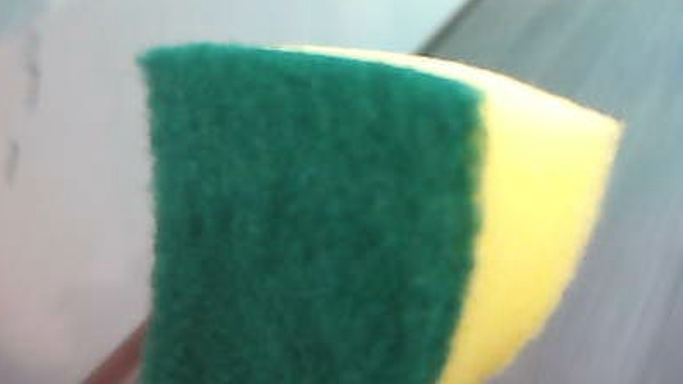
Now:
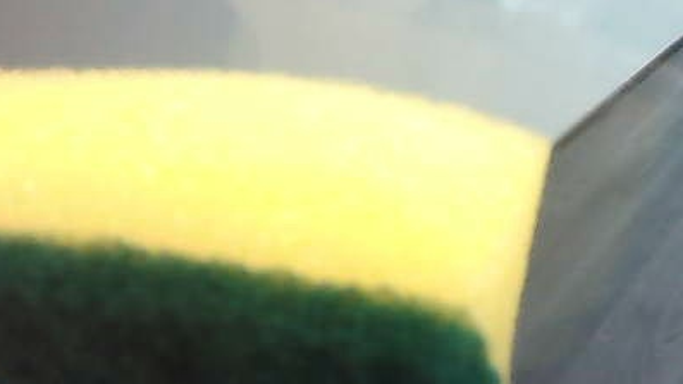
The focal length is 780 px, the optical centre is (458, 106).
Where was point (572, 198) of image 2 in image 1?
[511, 29]
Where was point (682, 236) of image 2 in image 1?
[620, 46]
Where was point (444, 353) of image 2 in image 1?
moved
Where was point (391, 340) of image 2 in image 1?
moved
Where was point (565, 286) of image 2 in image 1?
hidden
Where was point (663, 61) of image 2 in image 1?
out of view
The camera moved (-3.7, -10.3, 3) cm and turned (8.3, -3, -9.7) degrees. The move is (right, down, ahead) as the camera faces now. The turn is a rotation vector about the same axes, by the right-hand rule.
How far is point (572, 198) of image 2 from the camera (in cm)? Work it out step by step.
Same point in image 1: (511, 29)
Lens distortion: small
With the camera's turn undone = (511, 29) rotated by (-8.3, 3, 9.7) degrees = (555, 155)
Parallax in y = 155 − 198 = -43 px
Pixels from centre = 155 − 106 = 49 px
Depth = (focal length × move down − pixels from centre × move ahead) ÷ parallax = (780 × (-10.3) − 49 × 3) ÷ (-43) = (-8034 − 147) ÷ (-43) = -8181 ÷ (-43) = 190.3 cm
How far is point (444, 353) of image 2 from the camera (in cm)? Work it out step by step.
Same point in image 1: it moved, so can't triangulate
Depth ≈ 8.8 cm
